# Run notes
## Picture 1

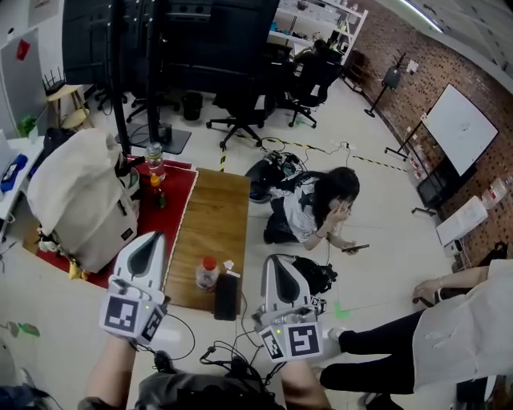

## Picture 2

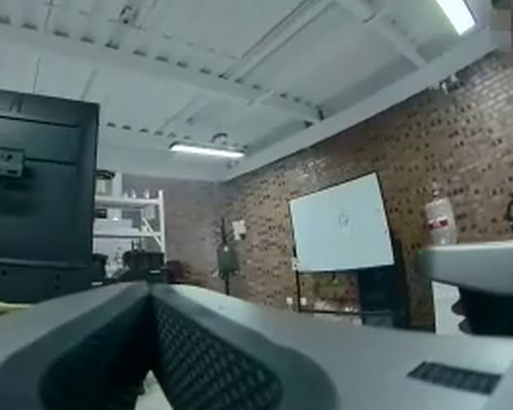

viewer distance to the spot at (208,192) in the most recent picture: 21.2 feet
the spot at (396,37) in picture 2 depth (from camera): 9.4 feet
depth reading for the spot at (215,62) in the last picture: 10.1 feet
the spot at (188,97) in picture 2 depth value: 12.2 feet
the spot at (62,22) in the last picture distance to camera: 6.1 feet
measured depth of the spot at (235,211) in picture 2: 19.9 feet
